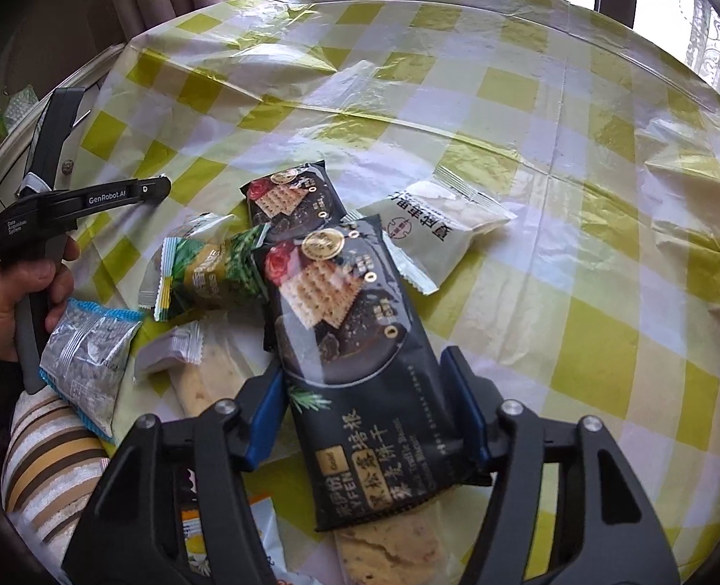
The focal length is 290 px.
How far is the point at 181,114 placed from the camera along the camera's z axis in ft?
0.843

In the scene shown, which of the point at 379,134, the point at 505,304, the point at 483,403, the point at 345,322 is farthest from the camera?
the point at 379,134

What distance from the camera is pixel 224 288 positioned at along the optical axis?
13.0 cm

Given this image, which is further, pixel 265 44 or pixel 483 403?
pixel 265 44

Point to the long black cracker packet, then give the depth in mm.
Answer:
(351, 361), 99 mm

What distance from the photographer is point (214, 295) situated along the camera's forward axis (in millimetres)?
131

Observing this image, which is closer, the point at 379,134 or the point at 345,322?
the point at 345,322

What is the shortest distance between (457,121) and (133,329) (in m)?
0.291

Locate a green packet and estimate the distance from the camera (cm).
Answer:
(210, 276), 12.9 cm

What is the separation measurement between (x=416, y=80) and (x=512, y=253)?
209 mm

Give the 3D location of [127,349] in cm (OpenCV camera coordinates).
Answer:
(-15.0, 3.9, 14.0)

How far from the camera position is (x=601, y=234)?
14.3cm

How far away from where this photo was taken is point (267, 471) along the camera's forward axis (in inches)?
4.24

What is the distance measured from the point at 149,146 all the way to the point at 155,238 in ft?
0.602

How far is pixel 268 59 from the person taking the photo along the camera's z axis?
10.12 inches

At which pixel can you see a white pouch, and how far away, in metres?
(441,224), 0.137 metres

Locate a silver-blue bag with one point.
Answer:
(88, 356)

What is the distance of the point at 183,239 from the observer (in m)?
0.148

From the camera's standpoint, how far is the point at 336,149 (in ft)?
0.698

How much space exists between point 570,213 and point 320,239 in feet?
0.544

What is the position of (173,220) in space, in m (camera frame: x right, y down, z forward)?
(-0.156, -0.058, 0.200)
